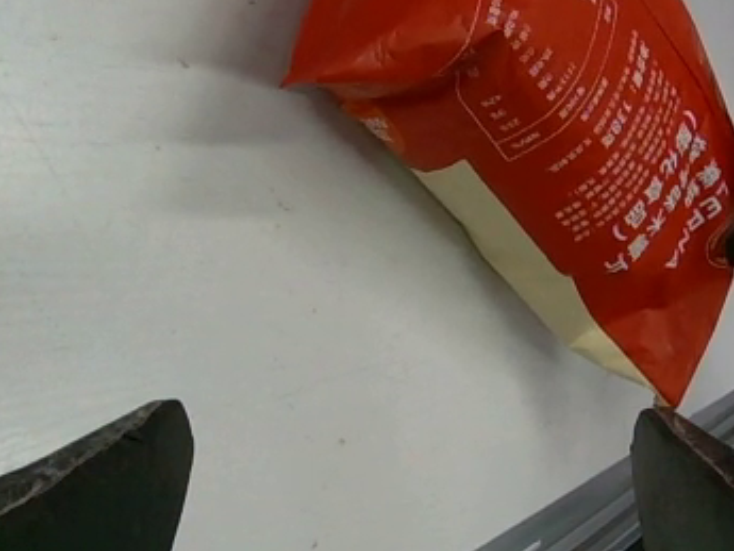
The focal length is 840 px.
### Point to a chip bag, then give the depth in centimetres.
(539,107), 26.6 cm

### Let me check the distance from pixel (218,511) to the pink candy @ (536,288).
not in this picture

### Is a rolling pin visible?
no

